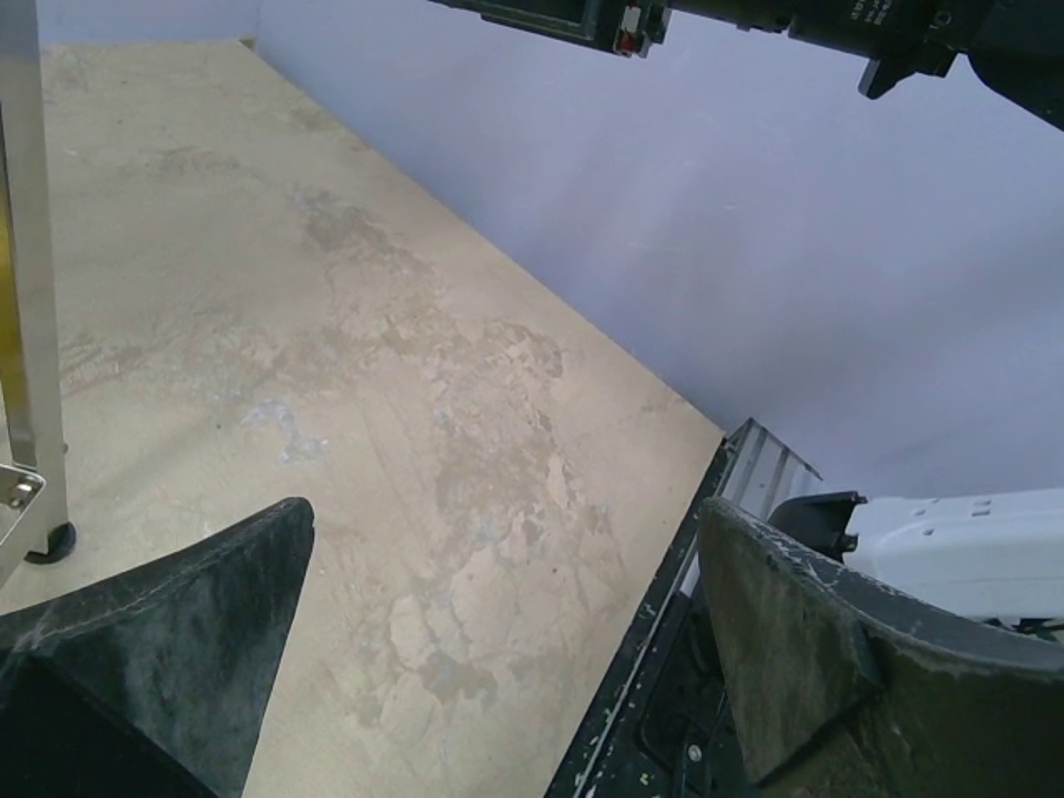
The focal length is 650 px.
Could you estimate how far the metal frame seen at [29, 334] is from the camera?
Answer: 8.8 inches
